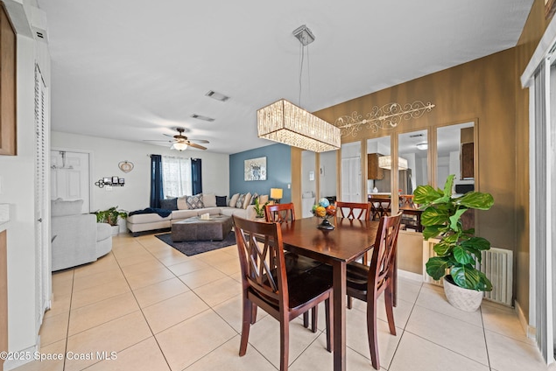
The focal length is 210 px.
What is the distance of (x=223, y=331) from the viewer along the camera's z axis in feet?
5.41

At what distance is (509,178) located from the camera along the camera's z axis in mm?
1988

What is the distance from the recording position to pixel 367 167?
303cm

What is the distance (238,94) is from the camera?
2.94 metres

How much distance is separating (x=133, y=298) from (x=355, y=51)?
3357 mm

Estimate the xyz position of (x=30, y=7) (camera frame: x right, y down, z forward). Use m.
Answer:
(-1.52, -1.09, 1.26)

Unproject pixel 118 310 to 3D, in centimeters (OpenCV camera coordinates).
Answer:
(-150, 117, 193)

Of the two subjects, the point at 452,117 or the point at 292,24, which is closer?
the point at 292,24

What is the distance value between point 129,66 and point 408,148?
11.4 feet

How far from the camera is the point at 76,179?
491 cm

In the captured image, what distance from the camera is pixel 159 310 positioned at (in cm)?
193

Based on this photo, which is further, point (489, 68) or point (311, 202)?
point (311, 202)

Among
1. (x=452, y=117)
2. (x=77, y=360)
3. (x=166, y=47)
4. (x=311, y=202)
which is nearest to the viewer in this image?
(x=77, y=360)

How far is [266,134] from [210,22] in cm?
98

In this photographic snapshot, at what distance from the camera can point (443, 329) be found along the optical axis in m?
1.65

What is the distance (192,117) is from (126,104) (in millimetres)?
991

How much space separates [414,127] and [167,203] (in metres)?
6.00

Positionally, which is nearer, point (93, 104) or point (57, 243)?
point (57, 243)

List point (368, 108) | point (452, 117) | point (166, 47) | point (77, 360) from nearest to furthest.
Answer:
point (77, 360), point (166, 47), point (452, 117), point (368, 108)

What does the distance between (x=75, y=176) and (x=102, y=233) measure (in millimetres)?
2675

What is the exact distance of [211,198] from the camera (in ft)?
22.1

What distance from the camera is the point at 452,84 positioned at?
91.3 inches

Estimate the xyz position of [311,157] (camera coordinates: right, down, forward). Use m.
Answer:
(0.62, -0.52, 3.84)
